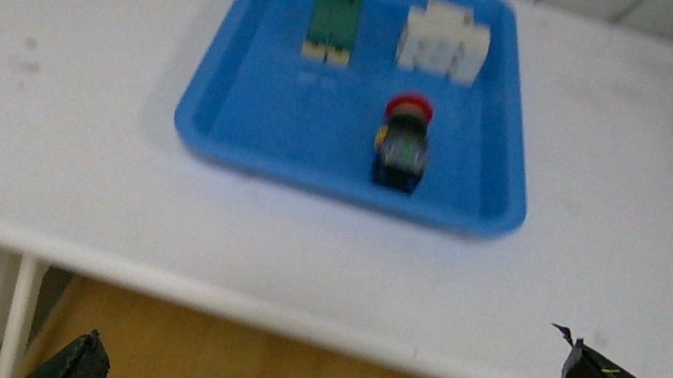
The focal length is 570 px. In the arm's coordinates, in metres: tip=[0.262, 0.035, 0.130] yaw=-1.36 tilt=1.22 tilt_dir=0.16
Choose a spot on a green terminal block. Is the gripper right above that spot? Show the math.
Green terminal block: at (330, 34)
Going straight down, the gripper lands: below the picture
Offset right in the picture ≈ 0.067 m
Offset up in the picture ≈ 0.392 m
Picture right, in the arm's axes = (cos(yaw), sin(yaw)) = (cos(-1.36), sin(-1.36)) = (0.209, -0.978)
Picture up, in the arm's axes = (-sin(yaw), cos(yaw)) = (0.978, 0.209)
Move = offset right * picture right + offset up * picture up = 0.067 * (0.209, -0.978) + 0.392 * (0.978, 0.209) = (0.397, 0.016) m
New position = tip + move = (0.262, 0.035) + (0.397, 0.016) = (0.659, 0.051) m
Distance to move = sqrt(0.397^2 + 0.016^2) = 0.397 m
Lined up (within 0.02 m)? 0.397 >= 0.02, so no
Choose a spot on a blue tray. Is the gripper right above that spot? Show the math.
Blue tray: at (283, 115)
Going straight down, the gripper lands: below the picture
Offset right in the picture ≈ 0.033 m
Offset up in the picture ≈ 0.315 m
Picture right, in the arm's axes = (cos(yaw), sin(yaw)) = (cos(-1.36), sin(-1.36)) = (0.209, -0.978)
Picture up, in the arm's axes = (-sin(yaw), cos(yaw)) = (0.978, 0.209)
Move = offset right * picture right + offset up * picture up = 0.033 * (0.209, -0.978) + 0.315 * (0.978, 0.209) = (0.315, 0.034) m
New position = tip + move = (0.262, 0.035) + (0.315, 0.034) = (0.577, 0.069) m
Distance to move = sqrt(0.315^2 + 0.034^2) = 0.317 m
Lined up (within 0.02 m)? 0.317 >= 0.02, so no
